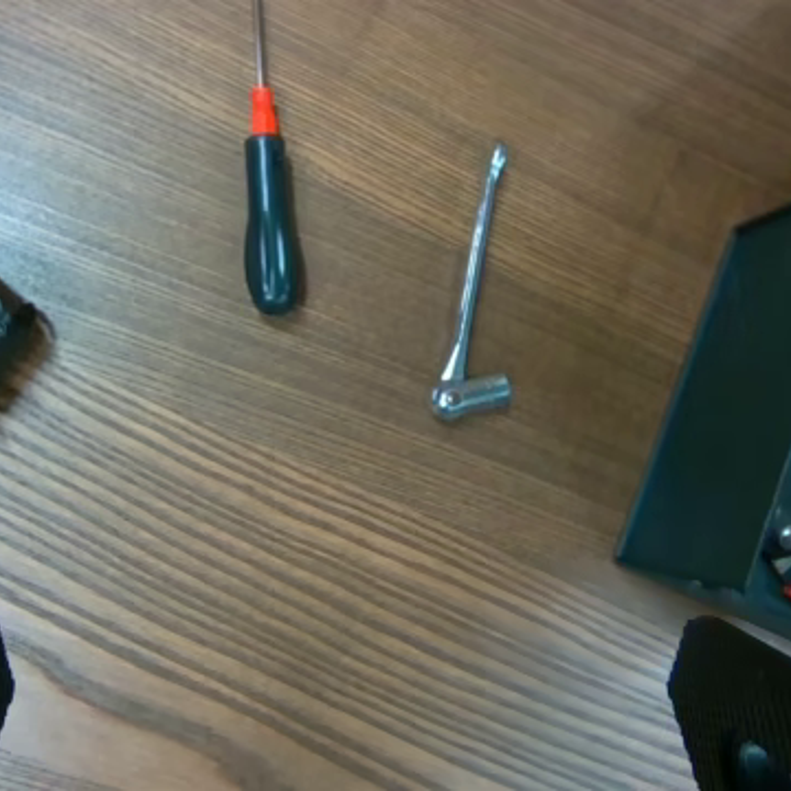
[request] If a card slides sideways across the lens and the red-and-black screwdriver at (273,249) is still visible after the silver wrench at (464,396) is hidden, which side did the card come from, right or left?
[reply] right
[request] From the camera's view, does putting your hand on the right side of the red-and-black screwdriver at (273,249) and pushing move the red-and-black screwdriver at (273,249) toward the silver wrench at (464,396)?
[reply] no
